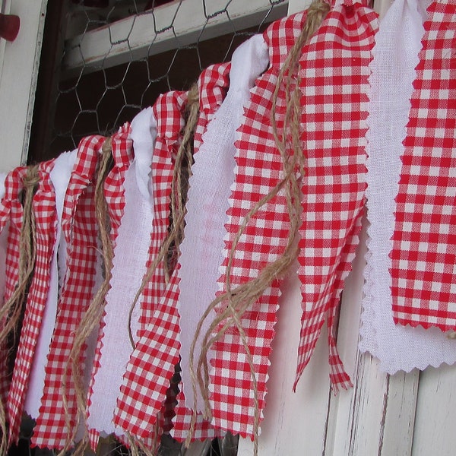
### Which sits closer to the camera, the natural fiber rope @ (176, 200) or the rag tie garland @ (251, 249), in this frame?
rag tie garland

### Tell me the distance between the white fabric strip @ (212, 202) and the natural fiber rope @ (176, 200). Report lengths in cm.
5.4

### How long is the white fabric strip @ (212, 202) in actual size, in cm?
18.7

